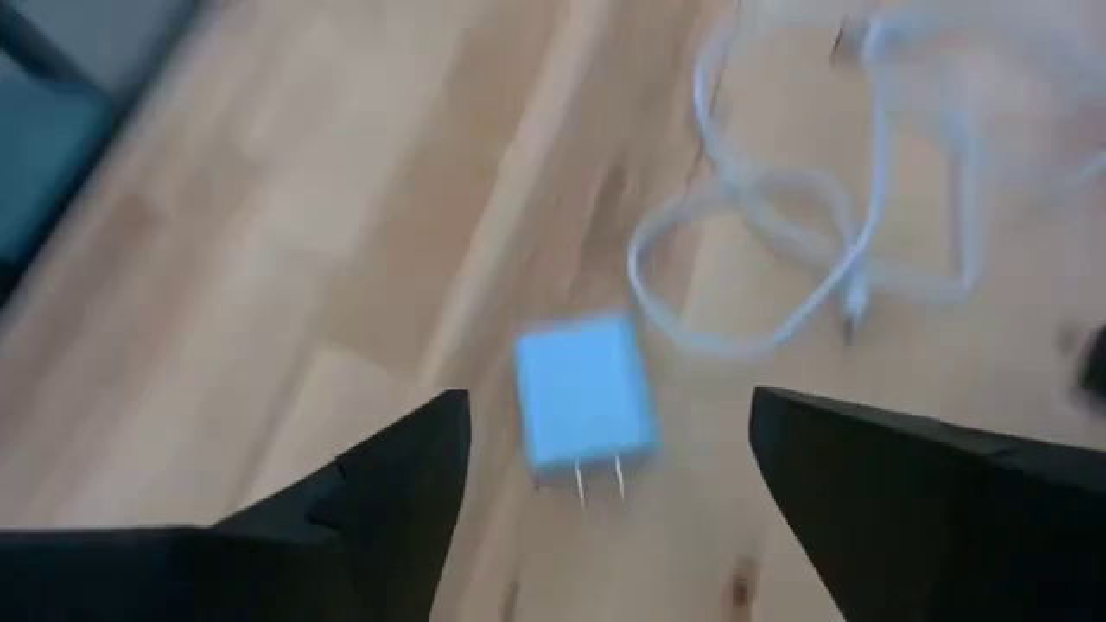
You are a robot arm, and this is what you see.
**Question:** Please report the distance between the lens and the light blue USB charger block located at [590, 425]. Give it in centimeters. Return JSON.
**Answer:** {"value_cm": 18.8}

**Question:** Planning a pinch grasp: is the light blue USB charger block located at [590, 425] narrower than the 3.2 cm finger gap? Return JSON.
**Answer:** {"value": false}

